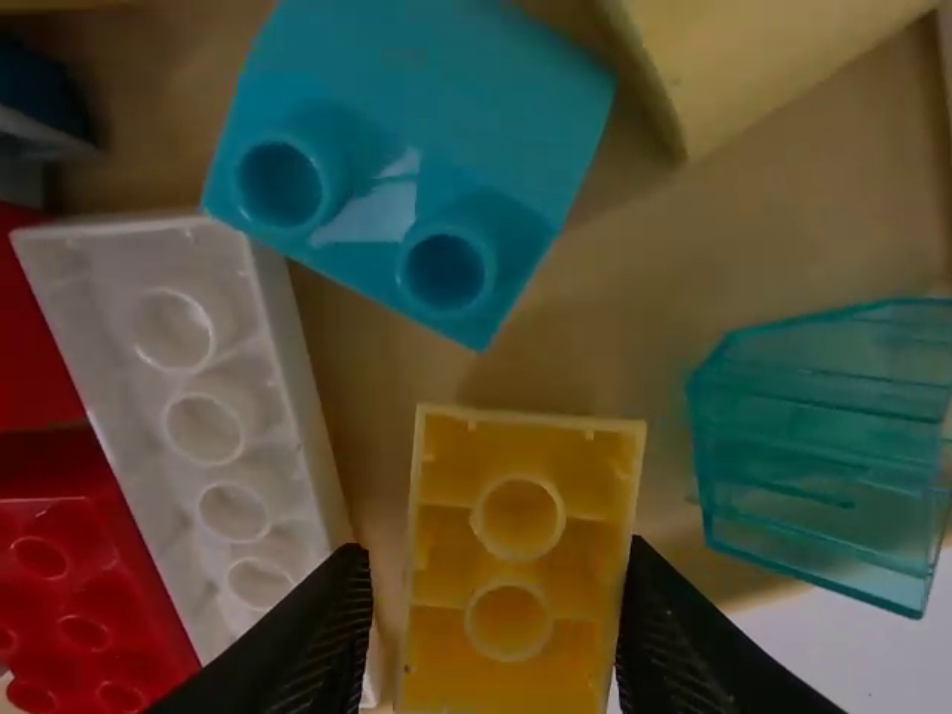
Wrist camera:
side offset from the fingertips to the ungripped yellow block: 3 mm right.
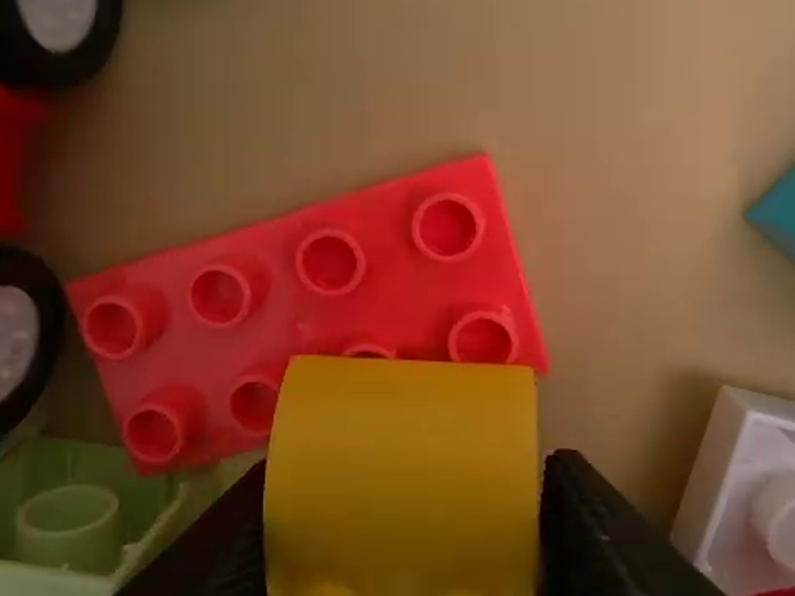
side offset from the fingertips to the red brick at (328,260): 12 mm left.
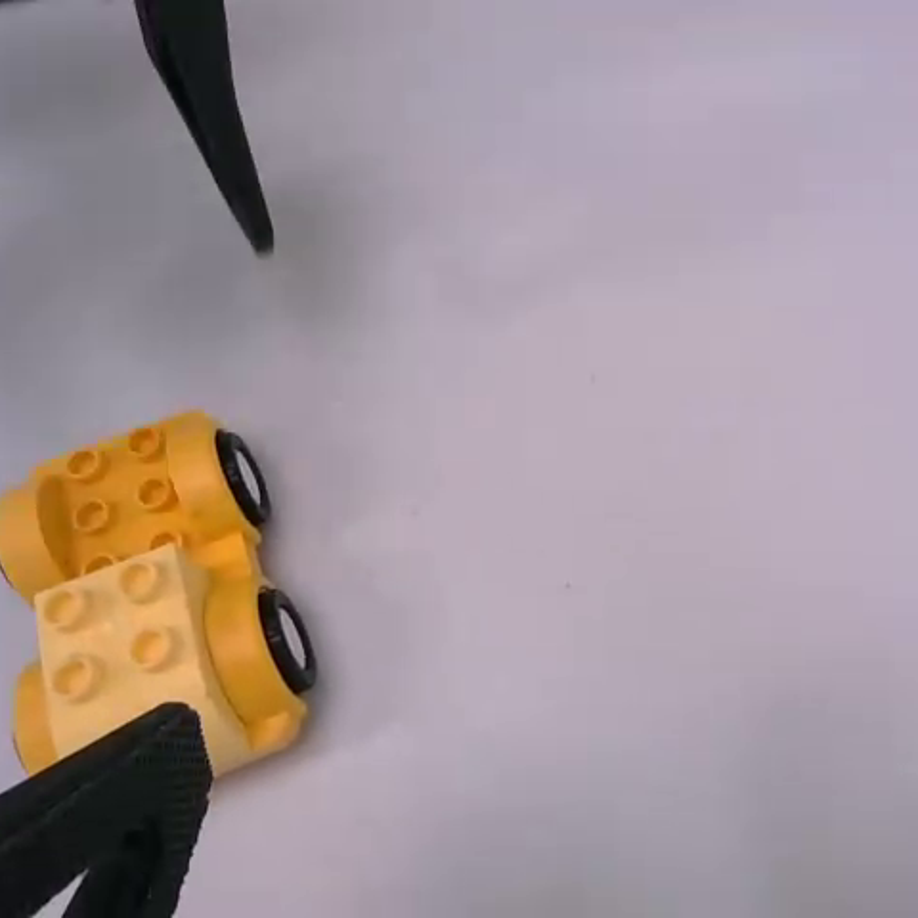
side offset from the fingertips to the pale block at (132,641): 89 mm left.
